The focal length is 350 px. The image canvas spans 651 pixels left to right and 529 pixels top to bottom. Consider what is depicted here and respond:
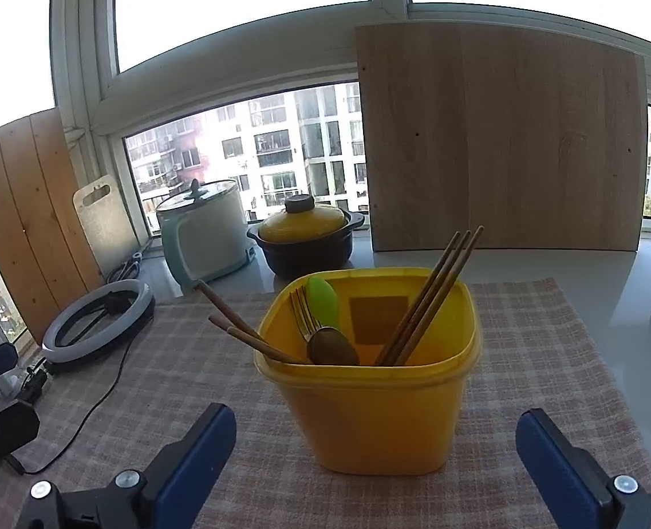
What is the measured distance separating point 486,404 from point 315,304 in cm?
19.6

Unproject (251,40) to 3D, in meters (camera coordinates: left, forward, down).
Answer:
(0.154, 0.563, -0.427)

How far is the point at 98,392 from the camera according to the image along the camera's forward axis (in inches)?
15.84

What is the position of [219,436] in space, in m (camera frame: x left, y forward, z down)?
(0.035, 0.099, 0.053)

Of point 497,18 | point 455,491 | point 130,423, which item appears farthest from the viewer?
point 497,18

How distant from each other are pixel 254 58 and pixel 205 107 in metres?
0.164

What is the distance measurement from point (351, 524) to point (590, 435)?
0.765ft

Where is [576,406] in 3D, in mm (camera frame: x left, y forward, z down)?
(-248, 264, 137)

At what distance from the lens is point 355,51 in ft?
1.760

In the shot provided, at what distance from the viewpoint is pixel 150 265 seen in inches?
30.49

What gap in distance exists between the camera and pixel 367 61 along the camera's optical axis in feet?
1.706

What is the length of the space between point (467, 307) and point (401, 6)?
0.557m

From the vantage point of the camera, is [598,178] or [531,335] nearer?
[531,335]

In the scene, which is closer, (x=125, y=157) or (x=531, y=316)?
(x=531, y=316)

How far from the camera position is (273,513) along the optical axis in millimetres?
237

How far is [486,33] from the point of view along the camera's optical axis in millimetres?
453

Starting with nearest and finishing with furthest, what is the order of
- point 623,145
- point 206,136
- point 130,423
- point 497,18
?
point 130,423 → point 623,145 → point 497,18 → point 206,136

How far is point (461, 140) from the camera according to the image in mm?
534

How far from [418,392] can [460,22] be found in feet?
1.908

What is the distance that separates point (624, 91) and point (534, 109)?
0.210 metres

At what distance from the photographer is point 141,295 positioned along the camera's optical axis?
573 mm

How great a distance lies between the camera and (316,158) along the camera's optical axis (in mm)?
729

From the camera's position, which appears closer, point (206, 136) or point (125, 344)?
point (125, 344)
